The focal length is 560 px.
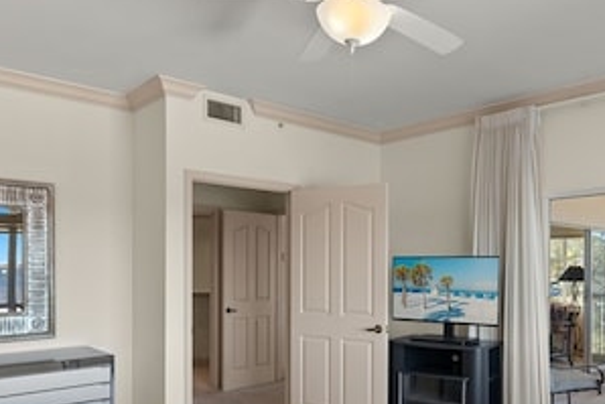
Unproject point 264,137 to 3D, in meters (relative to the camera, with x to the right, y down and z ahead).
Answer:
(-0.27, -0.49, 4.58)

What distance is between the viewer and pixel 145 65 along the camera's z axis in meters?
3.79

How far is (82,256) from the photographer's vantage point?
4112 millimetres

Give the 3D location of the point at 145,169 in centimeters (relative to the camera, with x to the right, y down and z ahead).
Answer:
(-110, -20, 424)

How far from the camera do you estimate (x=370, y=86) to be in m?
3.99

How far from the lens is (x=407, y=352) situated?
4.08 m

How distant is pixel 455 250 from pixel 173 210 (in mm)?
2266

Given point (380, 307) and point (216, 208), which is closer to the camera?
point (380, 307)

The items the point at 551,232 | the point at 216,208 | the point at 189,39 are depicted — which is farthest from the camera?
the point at 216,208

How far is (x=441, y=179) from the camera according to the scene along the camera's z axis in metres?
4.73

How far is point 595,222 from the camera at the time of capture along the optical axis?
3.85 m

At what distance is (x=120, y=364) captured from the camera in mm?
4149

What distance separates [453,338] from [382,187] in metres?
1.27

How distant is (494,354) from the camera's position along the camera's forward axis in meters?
3.81

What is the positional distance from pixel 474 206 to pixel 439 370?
4.25 feet

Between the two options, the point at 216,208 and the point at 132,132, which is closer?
the point at 132,132

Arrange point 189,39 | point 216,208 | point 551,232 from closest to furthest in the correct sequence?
point 189,39 < point 551,232 < point 216,208

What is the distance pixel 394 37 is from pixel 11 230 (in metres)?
2.73

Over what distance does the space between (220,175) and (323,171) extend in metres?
1.03

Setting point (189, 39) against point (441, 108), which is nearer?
point (189, 39)

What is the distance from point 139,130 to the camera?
14.3 feet

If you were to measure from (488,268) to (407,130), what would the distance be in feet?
5.57

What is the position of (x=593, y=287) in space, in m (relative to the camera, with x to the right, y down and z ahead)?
(2.23, 0.65, 3.96)
